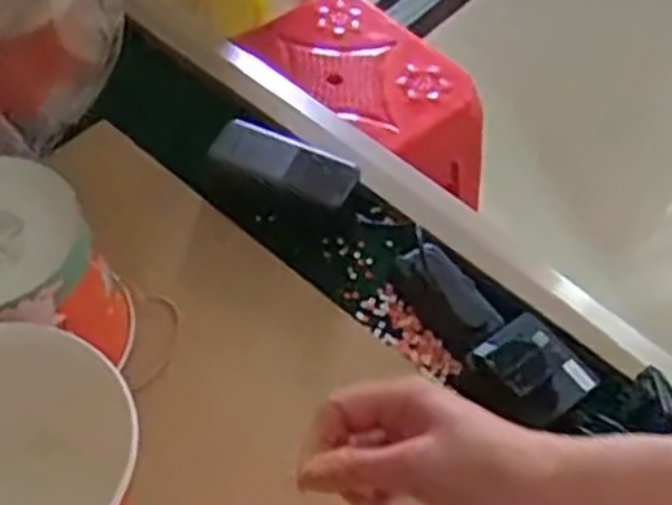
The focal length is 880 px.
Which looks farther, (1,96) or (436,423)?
(1,96)

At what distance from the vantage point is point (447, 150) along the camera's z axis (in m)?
1.072

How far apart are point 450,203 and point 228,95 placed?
0.240 meters

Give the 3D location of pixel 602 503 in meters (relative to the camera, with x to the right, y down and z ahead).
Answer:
(0.118, 0.111, 0.390)

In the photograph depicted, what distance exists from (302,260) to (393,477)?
14.63 inches

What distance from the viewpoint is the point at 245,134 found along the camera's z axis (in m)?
0.778

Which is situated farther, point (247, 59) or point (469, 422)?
point (247, 59)

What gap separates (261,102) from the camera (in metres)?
0.845

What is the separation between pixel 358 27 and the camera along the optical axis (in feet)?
3.889

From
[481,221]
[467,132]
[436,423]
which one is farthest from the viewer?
[467,132]

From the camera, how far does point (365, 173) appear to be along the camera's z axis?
0.790 metres

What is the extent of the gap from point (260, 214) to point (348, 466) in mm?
390

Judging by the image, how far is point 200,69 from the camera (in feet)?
2.820

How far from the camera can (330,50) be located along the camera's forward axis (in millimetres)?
1153

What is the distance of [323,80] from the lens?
44.41 inches

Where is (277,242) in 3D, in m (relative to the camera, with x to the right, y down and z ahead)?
(-0.051, -0.009, 0.765)

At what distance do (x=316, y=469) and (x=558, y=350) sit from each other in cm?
30.3

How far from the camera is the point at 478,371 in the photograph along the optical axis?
2.138ft

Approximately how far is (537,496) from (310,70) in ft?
2.740

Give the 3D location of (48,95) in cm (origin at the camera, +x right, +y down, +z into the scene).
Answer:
(-25.0, -13.6, 75.8)

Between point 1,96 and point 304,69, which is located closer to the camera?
point 1,96

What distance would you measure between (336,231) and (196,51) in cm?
26.3

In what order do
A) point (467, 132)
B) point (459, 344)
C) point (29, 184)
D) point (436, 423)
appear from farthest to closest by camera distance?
point (467, 132) → point (459, 344) → point (29, 184) → point (436, 423)
